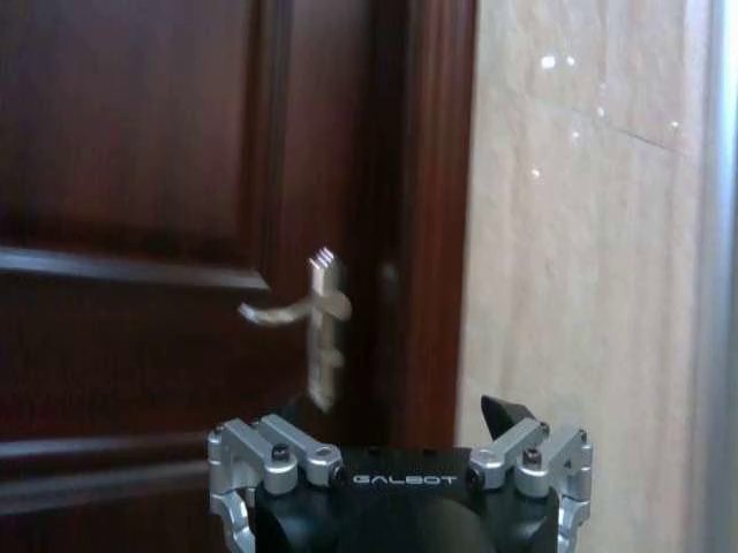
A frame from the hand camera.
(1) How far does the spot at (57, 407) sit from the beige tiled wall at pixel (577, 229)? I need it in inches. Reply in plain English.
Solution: That's roughly 24.2 inches.
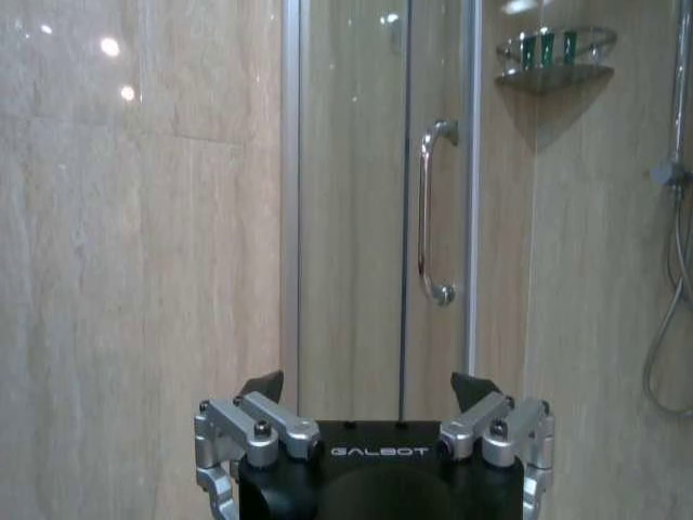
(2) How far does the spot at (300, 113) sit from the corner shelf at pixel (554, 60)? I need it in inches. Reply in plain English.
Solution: That's roughly 30.1 inches.
